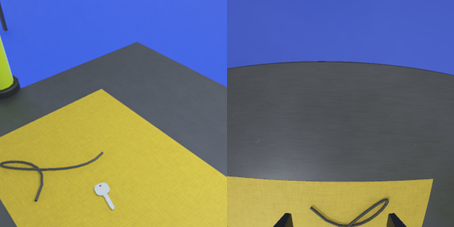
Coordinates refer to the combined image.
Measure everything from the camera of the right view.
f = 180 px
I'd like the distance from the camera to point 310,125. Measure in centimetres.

Approximately 24.5 cm.

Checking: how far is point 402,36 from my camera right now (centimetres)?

Roughly 97.5 cm.

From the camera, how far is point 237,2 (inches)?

37.0 in, roughly.

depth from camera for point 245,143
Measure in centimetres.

Depth: 24.6 cm.

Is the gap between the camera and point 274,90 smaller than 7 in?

no

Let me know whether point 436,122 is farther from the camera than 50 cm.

no

